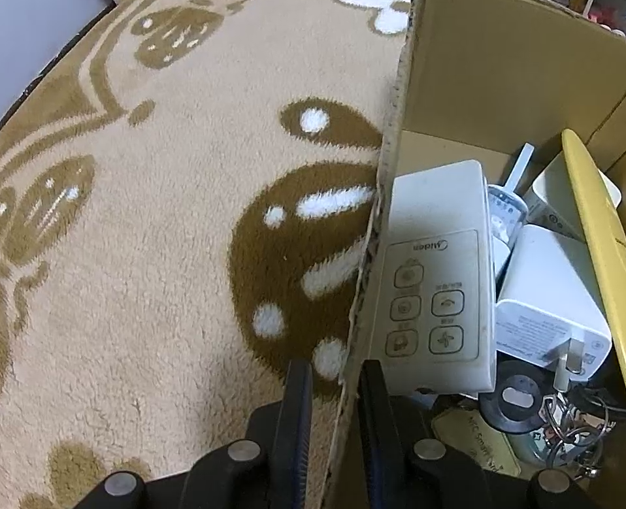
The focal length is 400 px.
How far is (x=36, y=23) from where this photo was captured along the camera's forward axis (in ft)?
2.426

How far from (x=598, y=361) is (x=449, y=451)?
0.313 feet

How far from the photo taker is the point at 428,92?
7.41 inches

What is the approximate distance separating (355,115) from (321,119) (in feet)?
0.065

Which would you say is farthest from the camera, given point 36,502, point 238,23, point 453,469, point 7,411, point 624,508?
point 238,23

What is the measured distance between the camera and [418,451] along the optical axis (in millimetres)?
73

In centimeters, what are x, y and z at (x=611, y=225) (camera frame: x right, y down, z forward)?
(12.9, -1.4, 14.0)

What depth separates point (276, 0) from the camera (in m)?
0.298

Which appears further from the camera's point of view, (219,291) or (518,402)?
(219,291)

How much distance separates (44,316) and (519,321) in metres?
0.247

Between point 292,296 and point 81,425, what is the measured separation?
134 millimetres

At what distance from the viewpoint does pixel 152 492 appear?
67mm

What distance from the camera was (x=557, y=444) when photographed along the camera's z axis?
13.3 cm

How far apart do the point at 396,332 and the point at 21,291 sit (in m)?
0.228

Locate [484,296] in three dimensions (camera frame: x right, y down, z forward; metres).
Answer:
(0.058, 0.014, 0.128)

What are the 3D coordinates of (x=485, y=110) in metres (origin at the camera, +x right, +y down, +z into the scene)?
(0.089, -0.076, 0.187)

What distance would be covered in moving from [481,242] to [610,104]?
11.0cm

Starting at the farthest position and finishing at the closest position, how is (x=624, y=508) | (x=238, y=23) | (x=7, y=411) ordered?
(x=238, y=23) → (x=7, y=411) → (x=624, y=508)

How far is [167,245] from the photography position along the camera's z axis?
207 mm

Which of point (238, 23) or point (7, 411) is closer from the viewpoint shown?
point (7, 411)

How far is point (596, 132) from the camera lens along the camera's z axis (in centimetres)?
17.0

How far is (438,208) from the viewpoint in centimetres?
16.2

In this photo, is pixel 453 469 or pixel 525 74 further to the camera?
pixel 525 74
